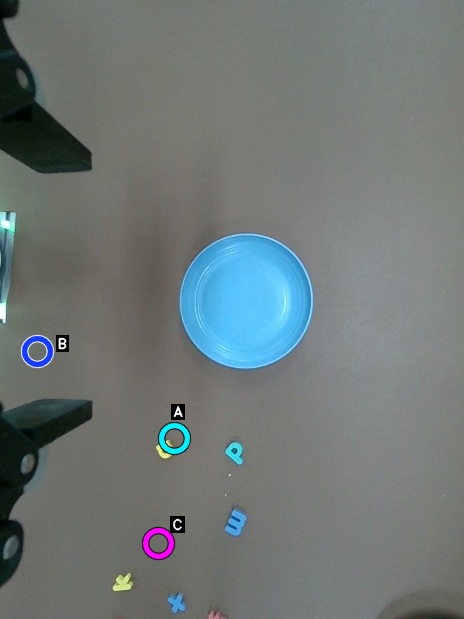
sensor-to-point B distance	26 inches
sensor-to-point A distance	24 inches
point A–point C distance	7 inches
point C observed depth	24 inches
